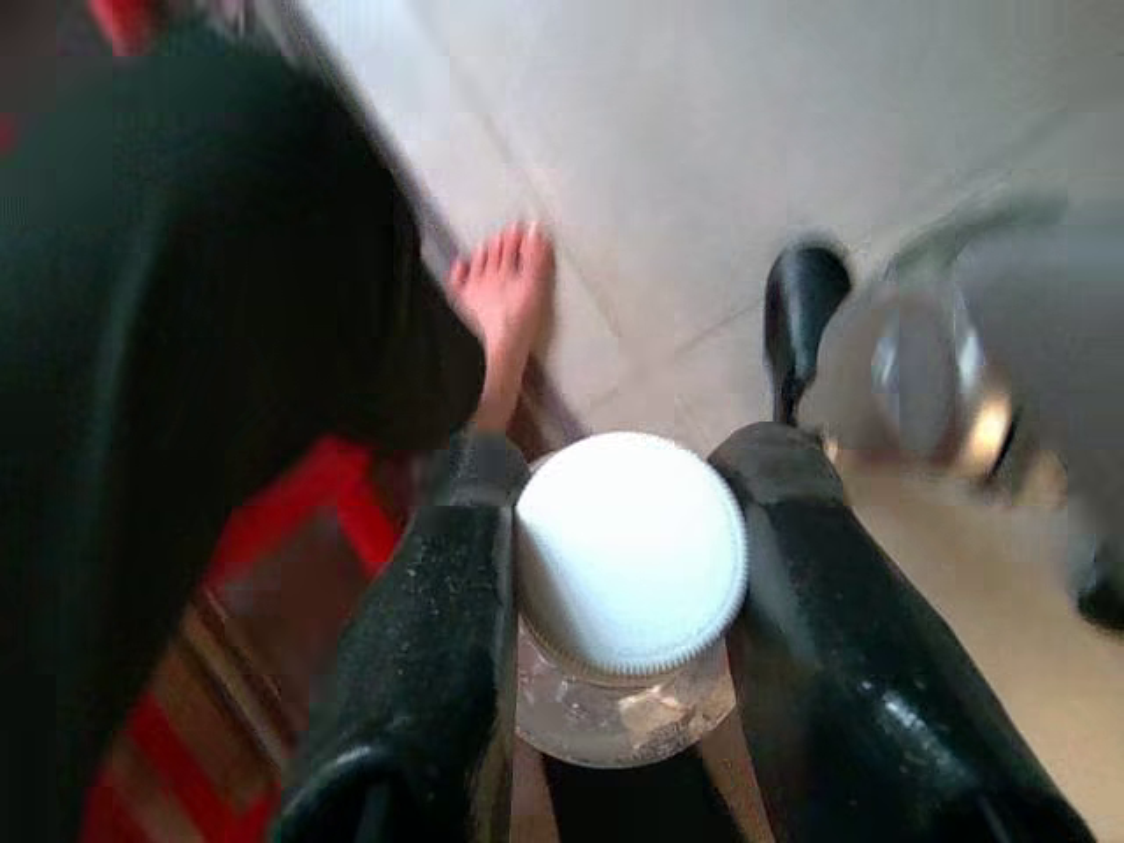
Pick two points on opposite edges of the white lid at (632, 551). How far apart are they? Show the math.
True size ≈ 2.7 cm
Opposite edges: (632, 434), (632, 675)
Size in the image = 675 - 434 = 241 px
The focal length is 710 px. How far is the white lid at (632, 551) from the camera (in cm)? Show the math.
Distance = focal length * true size / size in the image = 710 * 2.7 / 241 = 8.0 cm
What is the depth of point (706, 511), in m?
0.078
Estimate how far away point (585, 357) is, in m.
0.656
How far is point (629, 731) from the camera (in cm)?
10.5
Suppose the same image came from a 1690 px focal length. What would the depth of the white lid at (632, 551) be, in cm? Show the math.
Distance = focal length * true size / size in the image = 1690 * 2.7 / 241 = 18.9 cm
